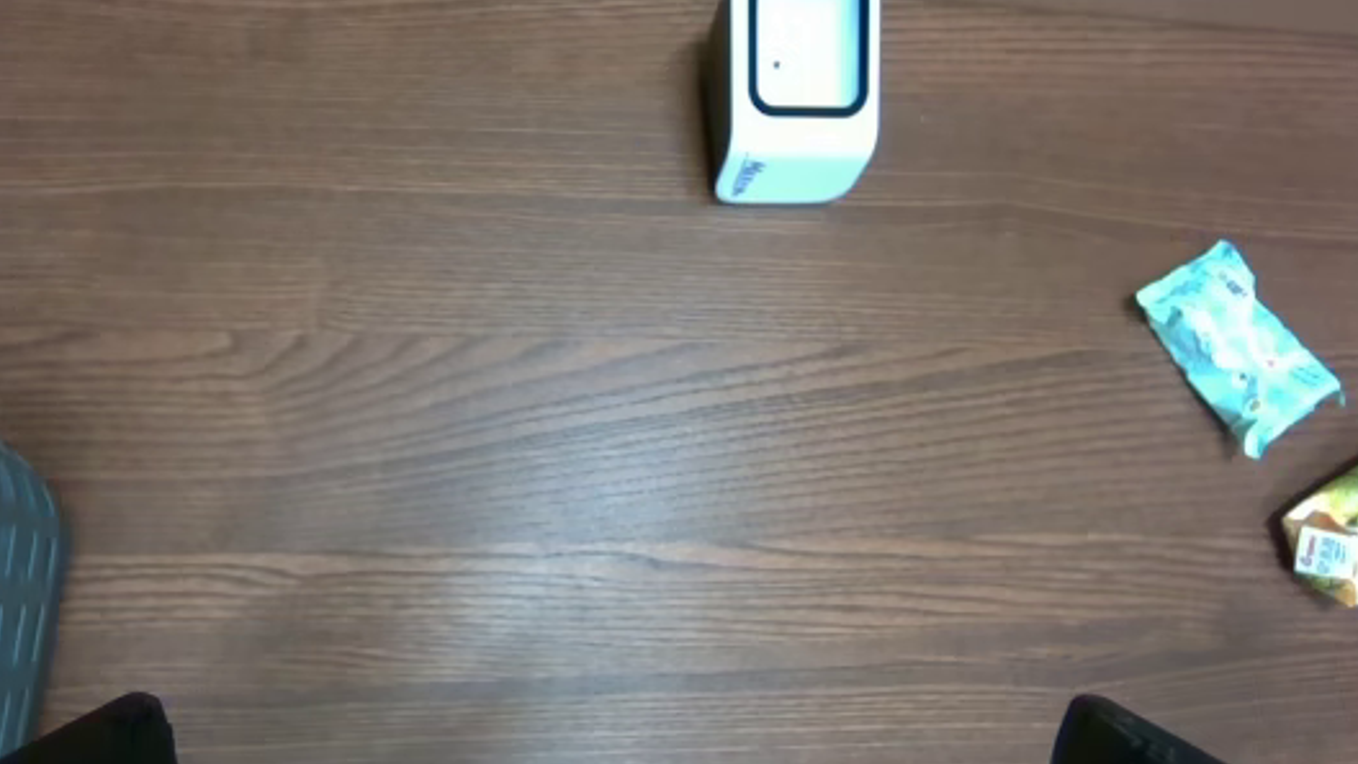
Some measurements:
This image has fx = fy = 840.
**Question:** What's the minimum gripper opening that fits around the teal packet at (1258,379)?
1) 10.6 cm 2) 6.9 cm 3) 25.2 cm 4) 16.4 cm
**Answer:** 2

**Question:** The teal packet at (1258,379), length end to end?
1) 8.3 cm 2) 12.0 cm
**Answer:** 2

